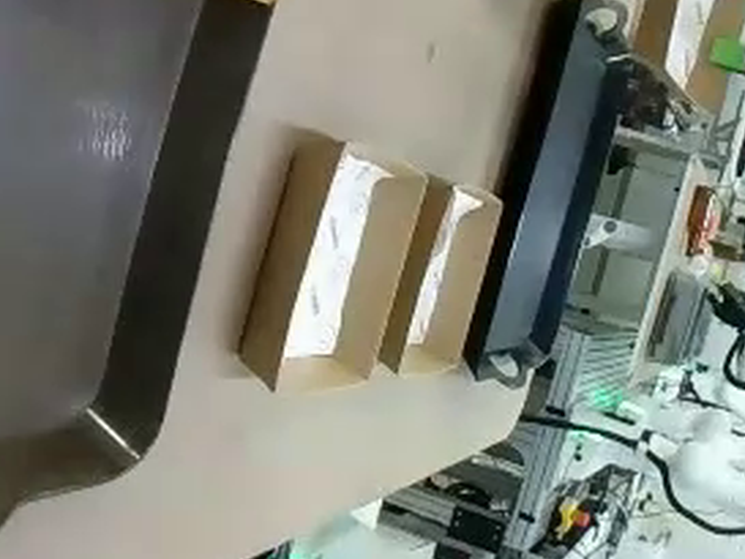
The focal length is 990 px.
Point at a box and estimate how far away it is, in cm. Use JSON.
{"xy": [279, 320], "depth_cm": 52.4}
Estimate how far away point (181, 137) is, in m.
0.417
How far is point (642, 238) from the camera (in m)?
2.516
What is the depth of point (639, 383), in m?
2.807
